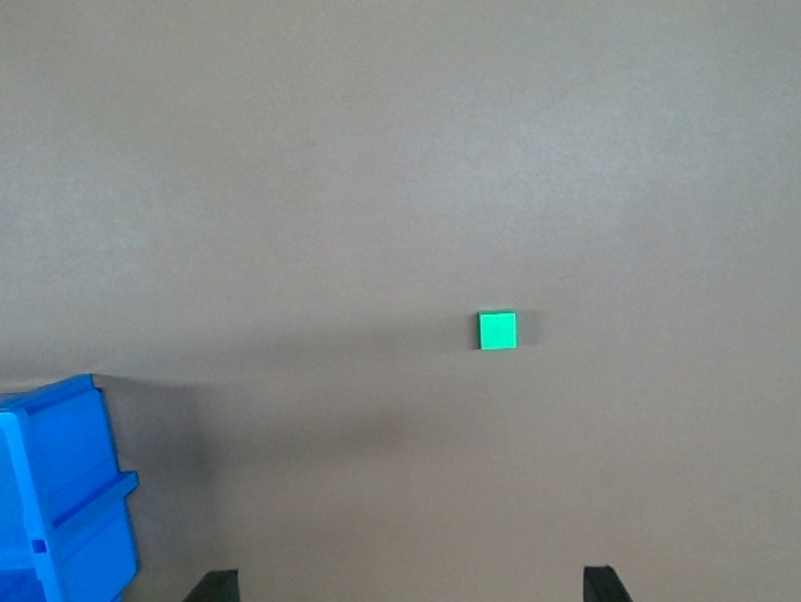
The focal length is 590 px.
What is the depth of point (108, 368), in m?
0.631
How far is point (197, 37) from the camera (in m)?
0.555
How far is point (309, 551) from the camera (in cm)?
67.3
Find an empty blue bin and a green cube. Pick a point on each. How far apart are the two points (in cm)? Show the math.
Empty blue bin: pixel (85, 483), depth ~ 58.9 cm
Green cube: pixel (497, 328), depth ~ 58.7 cm
Offset in the image plane ~ 44.6 cm
Depth offset = 58.9 - 58.7 = 0.2 cm
Straight-line distance = sqrt(offset in the image plane**2 + depth offset**2) = sqrt(44.6**2 + 0.2**2) = 44.6 cm
